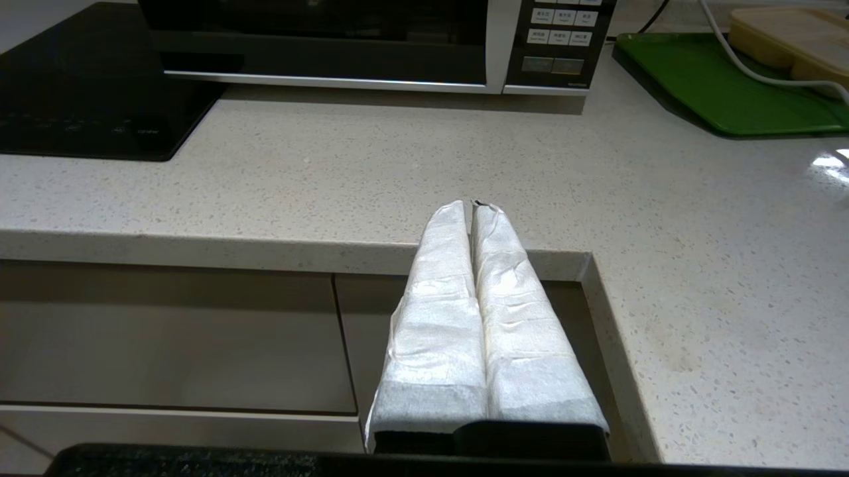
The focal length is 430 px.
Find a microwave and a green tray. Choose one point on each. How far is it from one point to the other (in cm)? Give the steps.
Microwave: pixel (491, 47), depth ≈ 44.5 cm
Green tray: pixel (679, 65), depth ≈ 60.2 cm
Gap across the image ≈ 29.8 cm
Depth gap = 60.2 - 44.5 = 15.7 cm
Straight-line distance = sqrt(gap across the image^2 + depth gap^2) = sqrt(29.8^2 + 15.7^2) = 33.7 cm
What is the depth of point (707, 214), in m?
0.38
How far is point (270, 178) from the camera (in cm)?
40.1
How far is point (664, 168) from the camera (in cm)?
42.8
